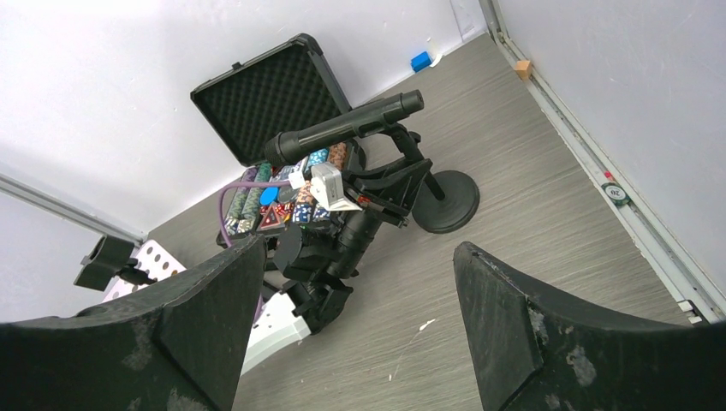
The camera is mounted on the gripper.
Input: the surface at (x=695, y=313) vs the surface at (x=58, y=201), which is further away
Output: the surface at (x=58, y=201)
Input: Tell me the distance from the viewpoint to the surface at (x=138, y=182). [metres]
Output: 1.010 meters
Input: Compare the depth of the surface at (x=224, y=352) and the surface at (x=41, y=280); which is closer to the camera?
Output: the surface at (x=224, y=352)
